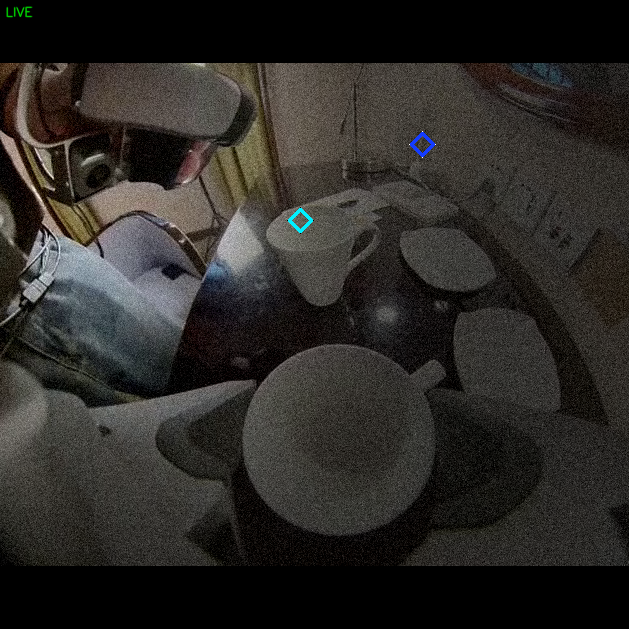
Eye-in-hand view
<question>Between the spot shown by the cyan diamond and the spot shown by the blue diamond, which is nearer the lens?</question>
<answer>spot shown by the cyan diamond</answer>
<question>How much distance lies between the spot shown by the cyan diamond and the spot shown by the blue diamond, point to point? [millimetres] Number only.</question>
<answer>614</answer>
